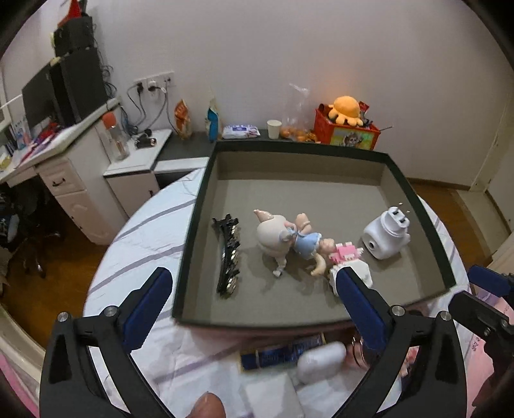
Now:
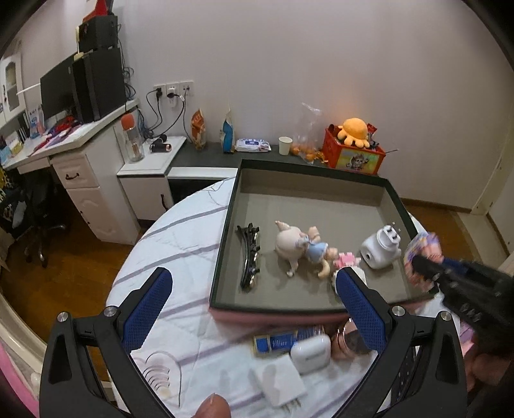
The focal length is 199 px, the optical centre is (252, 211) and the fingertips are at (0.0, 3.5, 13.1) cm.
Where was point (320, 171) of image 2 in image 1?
[311, 148]
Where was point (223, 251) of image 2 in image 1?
[190, 251]
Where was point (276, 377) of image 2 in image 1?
[268, 396]
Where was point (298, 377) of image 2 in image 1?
[294, 397]
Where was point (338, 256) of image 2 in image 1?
[335, 248]
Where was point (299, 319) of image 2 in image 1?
[291, 328]
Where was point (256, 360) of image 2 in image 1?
[243, 378]
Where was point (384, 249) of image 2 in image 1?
[390, 236]
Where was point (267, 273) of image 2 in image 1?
[250, 274]
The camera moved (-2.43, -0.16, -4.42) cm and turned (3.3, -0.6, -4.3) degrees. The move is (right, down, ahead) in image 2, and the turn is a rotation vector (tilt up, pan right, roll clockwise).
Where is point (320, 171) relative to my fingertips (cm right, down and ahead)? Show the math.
In image 1: (311, 148)
Lens distortion: small
Corrected for the turn = (311, 148) rotated by (-3.3, 0.6, 4.3) degrees = (316, 165)
Disparity in y = 165 − 171 = -6 px, too small to triangulate
Depth ≈ 32.0 cm
Right of the camera ≈ 11.7 cm
Down from the camera ≈ -6.9 cm
From the fingertips = (right, down, depth) − fingertips = (11.7, -6.9, 32.0) − (0.0, 3.5, 13.1) = (11.7, -10.4, 18.9) cm
Between the fingers? no
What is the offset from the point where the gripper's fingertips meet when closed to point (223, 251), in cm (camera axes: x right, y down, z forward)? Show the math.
In image 1: (190, 251)
Lens distortion: small
Corrected for the turn = (190, 251) rotated by (-3.3, 0.6, 4.3) degrees = (188, 258)
Disparity in x = 188 − 223 = -35 px
Pixels from centre = 188 − 252 = -64 px
Depth = (focal length × move right − pixels from centre × move ahead) ÷ disparity = (199 × (-2.43) − (-64) × (-4.42)) ÷ (-35) = (-483.57 − 282.88) ÷ (-35) = -766.45 ÷ (-35) = 21.9 cm
Right of the camera = (x − centre x) × depth ÷ focal length = (223 − 252) × 21.9 ÷ 199 = -3.2 cm
Down from the camera = (y − centre y) × depth ÷ focal length = (251 − 211) × 21.9 ÷ 199 = 4.4 cm
From the fingertips = (right, down, depth) − fingertips = (-3.2, 4.4, 21.9) − (0.0, 3.5, 13.1) = (-3.2, 0.9, 8.8) cm
Between the fingers? no
